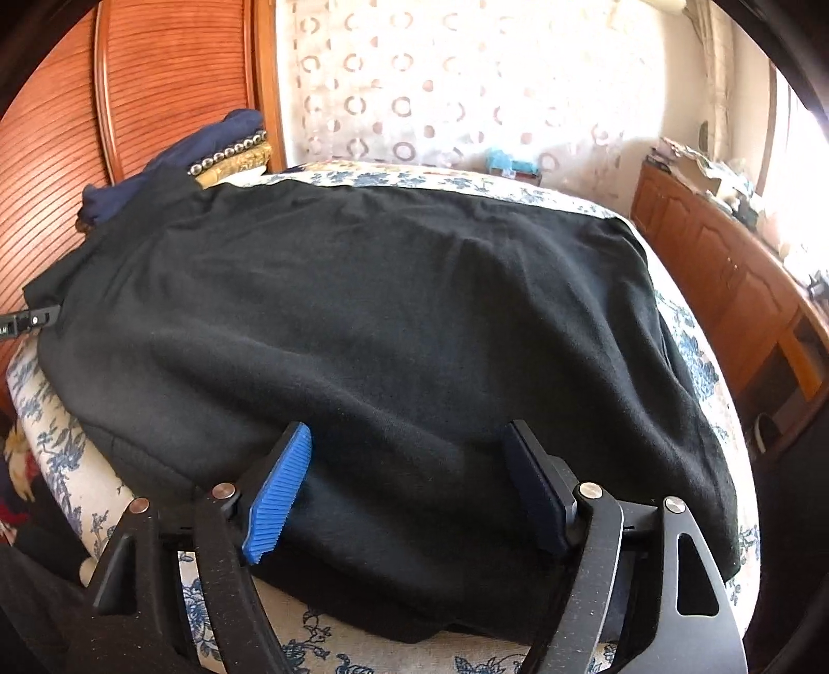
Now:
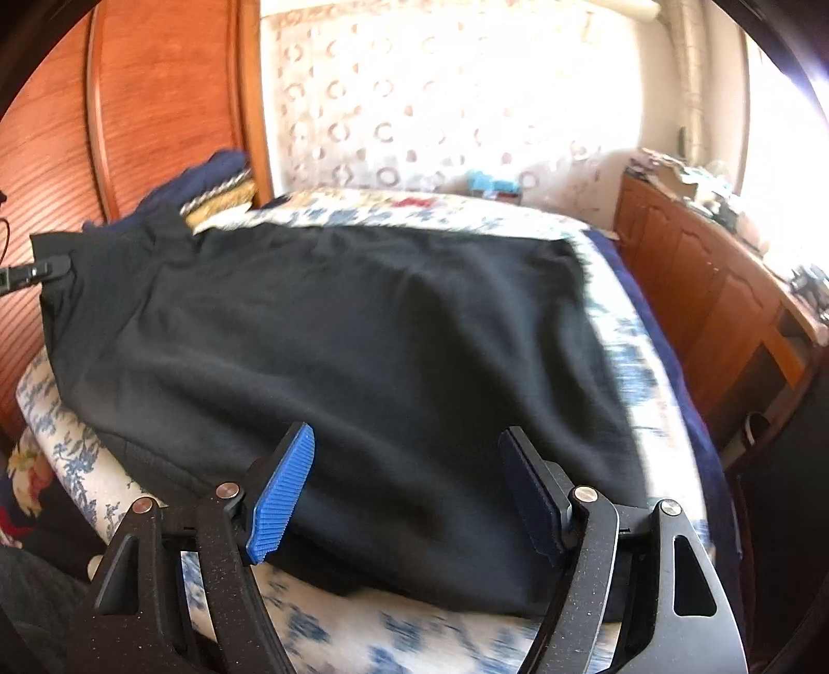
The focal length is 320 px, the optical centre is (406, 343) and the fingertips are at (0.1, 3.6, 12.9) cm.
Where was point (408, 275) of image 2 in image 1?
[458, 240]
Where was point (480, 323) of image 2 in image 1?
[551, 297]
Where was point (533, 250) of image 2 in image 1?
[585, 226]
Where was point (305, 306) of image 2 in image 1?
[337, 270]
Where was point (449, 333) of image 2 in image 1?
[517, 306]
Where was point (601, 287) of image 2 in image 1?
[654, 272]
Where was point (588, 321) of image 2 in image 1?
[656, 306]
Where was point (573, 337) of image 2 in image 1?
[647, 322]
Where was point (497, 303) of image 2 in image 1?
[564, 278]
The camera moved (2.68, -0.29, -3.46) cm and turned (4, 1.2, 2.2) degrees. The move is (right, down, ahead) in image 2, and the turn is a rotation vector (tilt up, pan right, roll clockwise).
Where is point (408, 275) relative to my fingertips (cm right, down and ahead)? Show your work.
In image 1: (458, 240)
Lens distortion: small
Without the rotation = (458, 240) rotated by (-4, -1.2, -2.2) degrees = (447, 263)
Shift in x = 447 − 408 = 39 px
Pixels from centre = 447 − 406 = 41 px
Depth = (focal length × move right − pixels from centre × move ahead) ÷ shift = (320 × 2.68 − 41 × (-3.46)) ÷ 39 = (857.6 − (-141.86)) ÷ 39 = 999.46 ÷ 39 = 25.6 cm
Right of the camera ≈ 0.1 cm
Down from the camera ≈ -5.6 cm
Offset = (right, down, depth) − fingertips = (0.1, -5.6, 25.6) − (0.1, 3.6, 12.9) = (0.0, -9.2, 12.7) cm
Would closing now pinch that exact spot? no
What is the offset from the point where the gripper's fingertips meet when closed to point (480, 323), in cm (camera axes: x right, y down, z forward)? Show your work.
In image 1: (551, 297)
Lens distortion: too large to triangulate
Depth ≈ 19.1 cm
Right of the camera = (x − centre x) × depth ÷ focal length = (480 − 406) × 19.1 ÷ 320 = 4.4 cm
Down from the camera = (y − centre y) × depth ÷ focal length = (323 − 343) × 19.1 ÷ 320 = -1.2 cm
Offset = (right, down, depth) − fingertips = (4.4, -1.2, 19.1) − (0.1, 3.6, 12.9) = (4.3, -4.8, 6.2) cm
Would closing now pinch that exact spot? no
